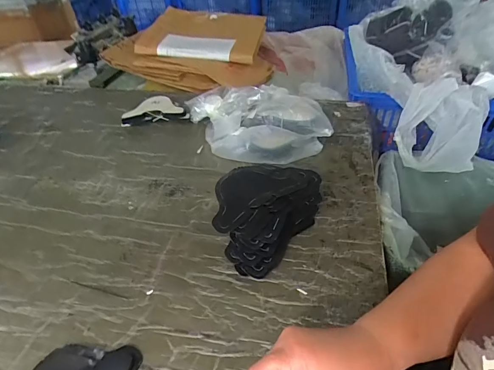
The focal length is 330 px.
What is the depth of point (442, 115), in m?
0.629
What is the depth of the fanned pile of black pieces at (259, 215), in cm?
48.3
